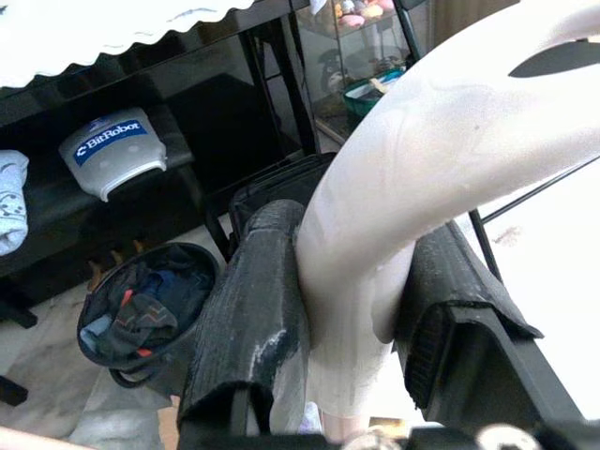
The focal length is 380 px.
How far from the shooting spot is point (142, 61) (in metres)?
0.67

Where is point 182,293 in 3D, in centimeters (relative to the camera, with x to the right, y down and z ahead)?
(-23.2, 14.6, 73.4)

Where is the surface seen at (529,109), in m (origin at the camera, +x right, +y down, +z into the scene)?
(0.037, -0.018, 0.061)

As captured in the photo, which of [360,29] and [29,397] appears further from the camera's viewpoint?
[360,29]

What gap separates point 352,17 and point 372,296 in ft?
4.13

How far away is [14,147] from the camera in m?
0.78

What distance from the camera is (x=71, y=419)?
0.87m

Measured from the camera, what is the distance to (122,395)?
882 mm

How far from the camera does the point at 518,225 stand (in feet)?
3.22

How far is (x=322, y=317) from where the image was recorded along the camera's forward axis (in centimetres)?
7.0

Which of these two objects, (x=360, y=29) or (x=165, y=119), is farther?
(x=360, y=29)

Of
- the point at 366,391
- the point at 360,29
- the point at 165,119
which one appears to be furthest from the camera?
the point at 360,29

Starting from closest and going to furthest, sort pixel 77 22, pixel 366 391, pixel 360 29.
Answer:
pixel 366 391
pixel 77 22
pixel 360 29

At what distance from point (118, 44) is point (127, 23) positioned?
37mm

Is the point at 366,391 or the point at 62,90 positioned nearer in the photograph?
the point at 366,391

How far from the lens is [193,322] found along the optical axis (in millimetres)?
676

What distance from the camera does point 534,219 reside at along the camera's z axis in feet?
3.23

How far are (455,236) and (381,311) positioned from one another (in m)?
0.02

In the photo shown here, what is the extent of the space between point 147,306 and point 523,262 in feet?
2.78

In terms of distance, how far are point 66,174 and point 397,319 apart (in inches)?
32.70

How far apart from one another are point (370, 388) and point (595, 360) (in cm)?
86.6

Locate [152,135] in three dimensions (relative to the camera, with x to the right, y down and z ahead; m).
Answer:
(-0.298, -0.169, 0.755)

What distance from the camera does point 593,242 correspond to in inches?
35.46
